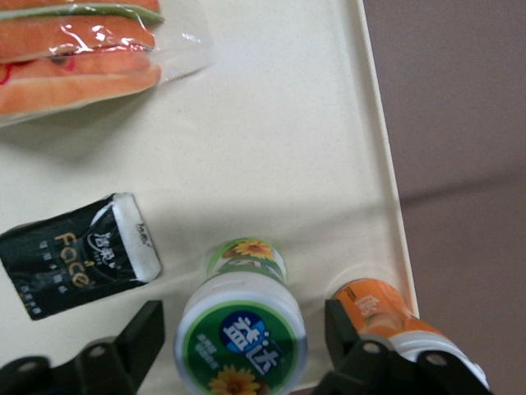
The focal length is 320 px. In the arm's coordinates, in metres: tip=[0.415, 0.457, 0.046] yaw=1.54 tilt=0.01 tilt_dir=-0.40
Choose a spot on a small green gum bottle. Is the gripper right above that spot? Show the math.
Small green gum bottle: pixel (240, 330)
Going straight down, the gripper lands at: (246, 306)
Error right in the image ~ 0.000 m
Error up in the image ~ 0.006 m (measured parallel to the ground, though from here the point appears below the landing spot)
Image right, in the arm's axes = (cos(yaw), sin(yaw)) = (cos(1.54), sin(1.54)) = (0.031, 1.000)
Image up, in the arm's axes = (-sin(yaw), cos(yaw)) = (-1.000, 0.031)
Move = error right * image right + error up * image up = 0.000 * (0.031, 1.000) + 0.006 * (-1.000, 0.031) = (-0.006, 0.000) m
New position = tip + move = (0.415, 0.457) + (-0.006, 0.000) = (0.409, 0.457) m
Distance to move = sqrt((-0.006)**2 + 0.000**2) = 0.006 m
Lined up (within 0.02 m)? 0.006 < 0.02, so yes
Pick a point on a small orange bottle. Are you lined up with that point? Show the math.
Small orange bottle: pixel (386, 316)
Going straight down, the gripper lands at: (246, 306)
Error right in the image ~ 0.072 m
Error up in the image ~ -0.012 m
Image right, in the arm's axes = (cos(yaw), sin(yaw)) = (cos(1.54), sin(1.54)) = (0.031, 1.000)
Image up, in the arm's axes = (-sin(yaw), cos(yaw)) = (-1.000, 0.031)
Move = error right * image right + error up * image up = 0.072 * (0.031, 1.000) + (-0.012) * (-1.000, 0.031) = (0.014, 0.072) m
New position = tip + move = (0.415, 0.457) + (0.014, 0.072) = (0.429, 0.529) m
Distance to move = sqrt(0.014**2 + 0.072**2) = 0.073 m
Lined up (within 0.02 m)? 0.073 >= 0.02, so no
